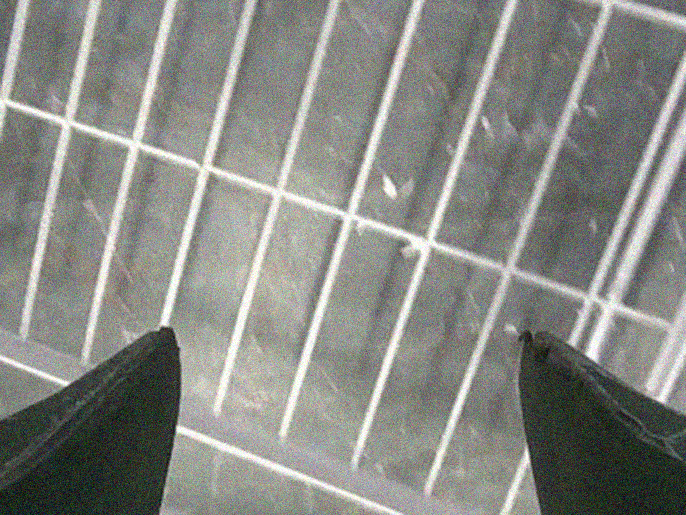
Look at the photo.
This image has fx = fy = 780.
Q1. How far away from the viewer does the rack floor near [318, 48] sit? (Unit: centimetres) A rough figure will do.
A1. 29 cm

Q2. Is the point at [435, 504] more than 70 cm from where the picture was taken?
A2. no

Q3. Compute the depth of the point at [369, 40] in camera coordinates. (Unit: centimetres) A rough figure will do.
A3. 29 cm

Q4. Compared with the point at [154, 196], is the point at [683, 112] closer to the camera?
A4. yes

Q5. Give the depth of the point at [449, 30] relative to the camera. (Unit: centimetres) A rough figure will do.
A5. 28 cm

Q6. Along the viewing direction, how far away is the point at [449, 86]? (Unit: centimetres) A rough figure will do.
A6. 28 cm

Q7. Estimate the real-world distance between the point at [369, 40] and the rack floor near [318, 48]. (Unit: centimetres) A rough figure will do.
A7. 2 cm

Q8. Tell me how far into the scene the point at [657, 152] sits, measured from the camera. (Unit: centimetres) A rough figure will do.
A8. 27 cm

